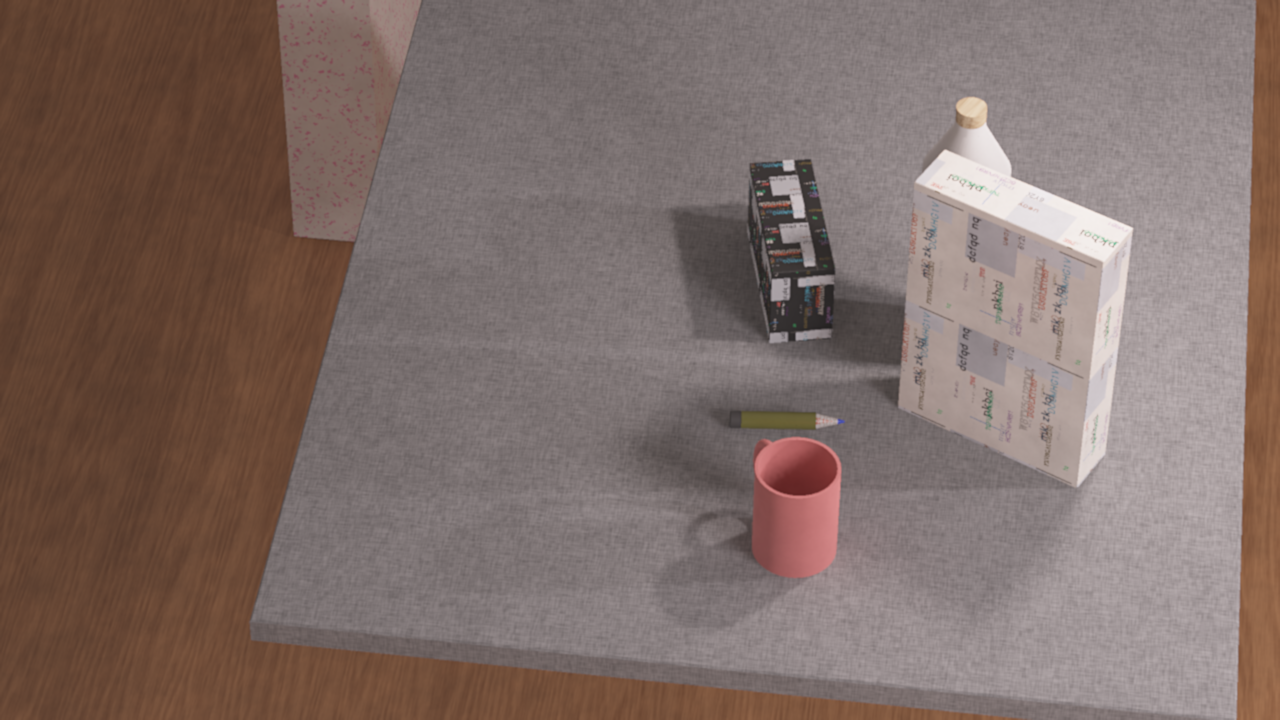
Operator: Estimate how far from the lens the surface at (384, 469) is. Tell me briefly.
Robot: Estimated at 12.8 ft.
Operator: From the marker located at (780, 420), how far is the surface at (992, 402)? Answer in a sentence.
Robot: They're about 0.7 ft apart.
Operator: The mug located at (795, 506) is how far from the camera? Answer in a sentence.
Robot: I'd say 12.3 ft.
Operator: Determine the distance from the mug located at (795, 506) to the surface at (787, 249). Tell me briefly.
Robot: Around 1.2 ft.
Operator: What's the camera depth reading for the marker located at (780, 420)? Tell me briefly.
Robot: About 13.0 ft from the camera.
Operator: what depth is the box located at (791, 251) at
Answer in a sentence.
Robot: It's roughly 13.2 ft from the lens.
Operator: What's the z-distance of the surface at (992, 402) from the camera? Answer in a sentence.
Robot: That's 12.8 ft.
